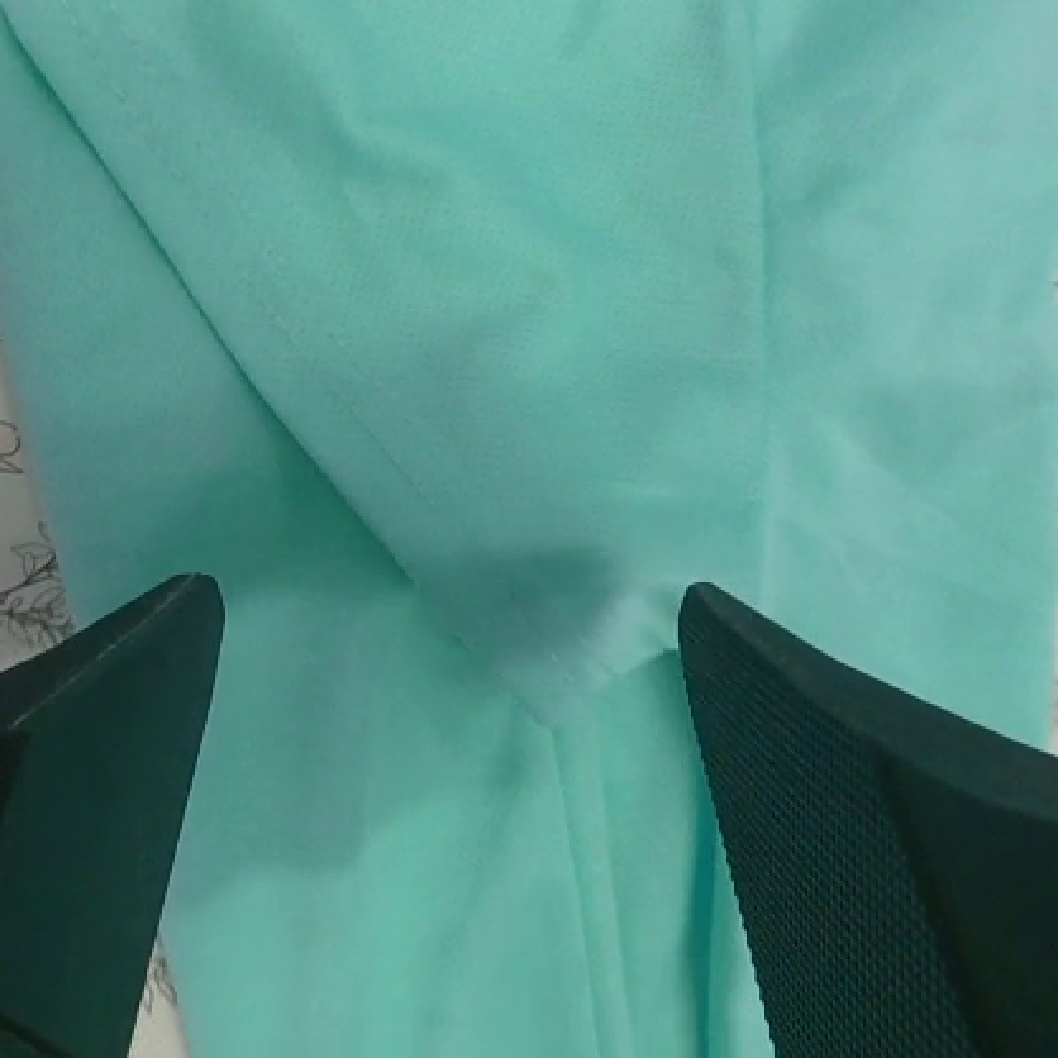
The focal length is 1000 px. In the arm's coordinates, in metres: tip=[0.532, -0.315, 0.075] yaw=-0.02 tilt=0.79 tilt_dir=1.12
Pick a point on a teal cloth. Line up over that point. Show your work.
Teal cloth: pixel (502, 254)
Going straight down, the gripper lands at: (361, 541)
Error right in the picture ≈ 0.025 m
Error up in the picture ≈ 0.053 m
Picture right, in the arm's axes = (cos(yaw), sin(yaw)) = (cos(-0.02), sin(-0.02)) = (1.000, -0.020)
Picture up, in the arm's axes = (-sin(yaw), cos(yaw)) = (0.020, 1.000)
Move = error right * picture right + error up * picture up = 0.025 * (1.000, -0.020) + 0.053 * (0.020, 1.000) = (0.026, 0.052) m
Target = tip + move = (0.532, -0.315) + (0.026, 0.052) = (0.558, -0.263) m
Length of the move = sqrt(0.026^2 + 0.052^2) = 0.058 m
Lined up before moving (within 0.02 m)? 0.058 >= 0.02, so no
